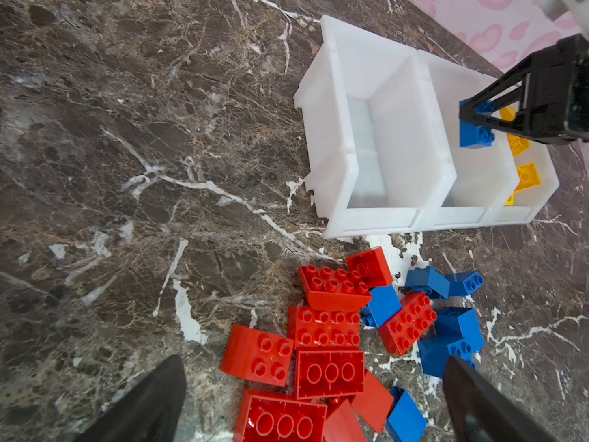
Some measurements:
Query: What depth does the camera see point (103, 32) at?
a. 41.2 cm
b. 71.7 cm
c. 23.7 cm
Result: c
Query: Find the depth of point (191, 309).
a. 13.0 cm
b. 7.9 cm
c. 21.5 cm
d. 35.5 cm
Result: c
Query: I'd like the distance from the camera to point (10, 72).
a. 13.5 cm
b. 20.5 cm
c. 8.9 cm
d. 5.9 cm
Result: b
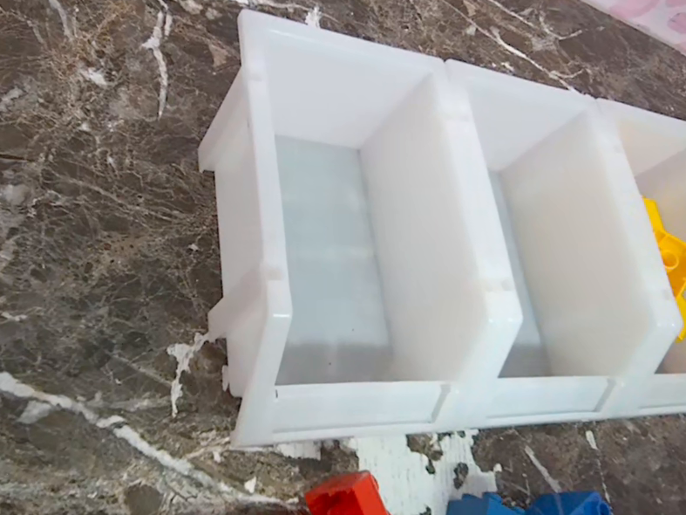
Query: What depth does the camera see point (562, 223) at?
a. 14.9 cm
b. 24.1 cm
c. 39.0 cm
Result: c
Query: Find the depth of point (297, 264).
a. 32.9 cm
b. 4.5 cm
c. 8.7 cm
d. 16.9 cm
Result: a
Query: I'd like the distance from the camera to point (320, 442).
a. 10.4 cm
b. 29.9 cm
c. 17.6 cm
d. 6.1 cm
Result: b
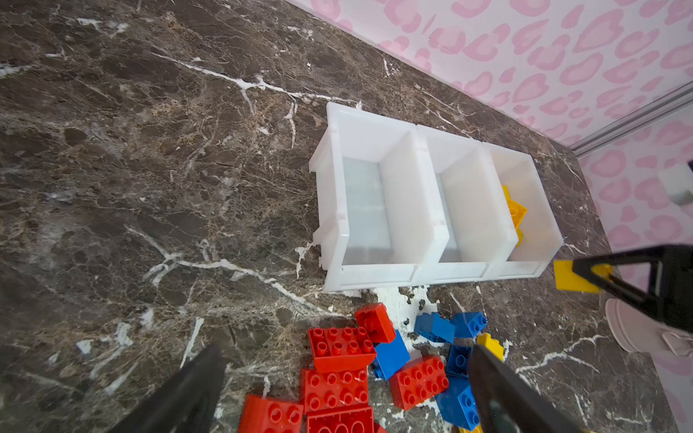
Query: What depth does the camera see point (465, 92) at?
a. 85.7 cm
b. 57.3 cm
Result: b
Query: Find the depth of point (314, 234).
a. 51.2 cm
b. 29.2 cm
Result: b
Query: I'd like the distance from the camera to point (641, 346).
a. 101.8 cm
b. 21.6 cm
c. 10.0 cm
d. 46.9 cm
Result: d
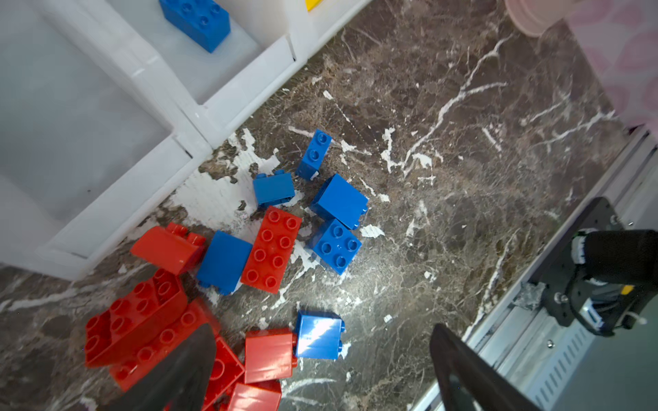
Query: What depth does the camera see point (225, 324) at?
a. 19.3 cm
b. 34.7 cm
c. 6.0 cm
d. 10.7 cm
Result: a
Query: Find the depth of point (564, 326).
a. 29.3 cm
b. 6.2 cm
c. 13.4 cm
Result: a
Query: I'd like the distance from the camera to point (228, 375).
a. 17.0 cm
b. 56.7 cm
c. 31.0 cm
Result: a
